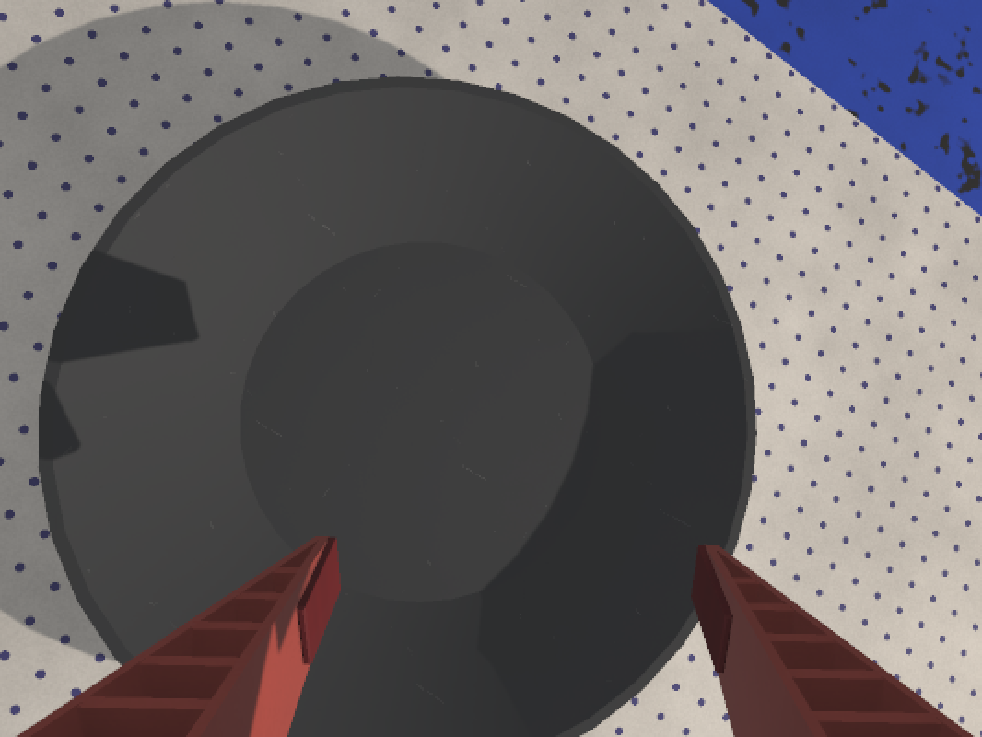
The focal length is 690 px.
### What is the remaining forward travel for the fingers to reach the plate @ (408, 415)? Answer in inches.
About 2.3 in.

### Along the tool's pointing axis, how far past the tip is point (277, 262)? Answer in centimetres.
About 6.7 cm.

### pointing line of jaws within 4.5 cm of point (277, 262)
Nope.

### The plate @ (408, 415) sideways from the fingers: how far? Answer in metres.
Left by 0.032 m.

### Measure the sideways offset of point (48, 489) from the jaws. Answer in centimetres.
Left by 10.6 cm.

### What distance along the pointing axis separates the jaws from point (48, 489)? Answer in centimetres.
About 1.8 cm.

